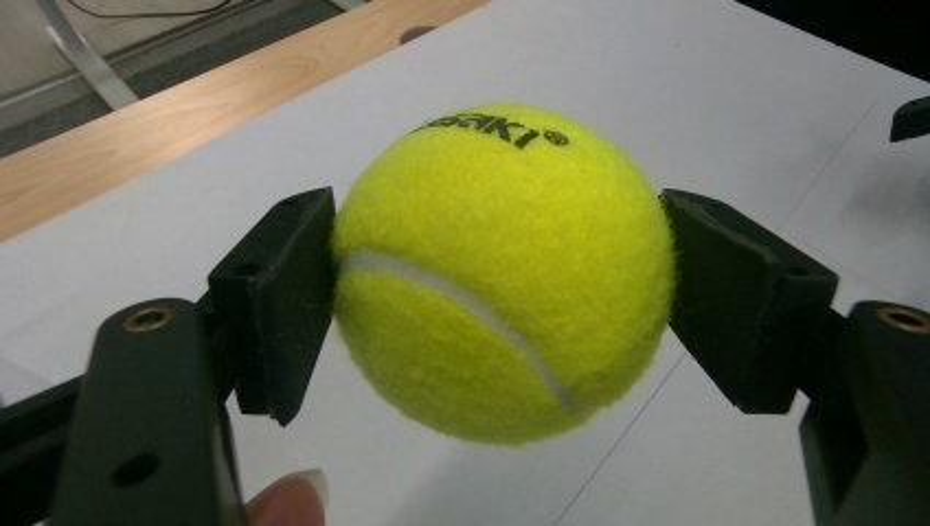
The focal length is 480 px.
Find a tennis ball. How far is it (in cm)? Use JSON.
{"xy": [501, 235], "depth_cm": 7.7}
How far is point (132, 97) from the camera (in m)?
1.282
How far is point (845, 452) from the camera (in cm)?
6.8
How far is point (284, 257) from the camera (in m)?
0.081
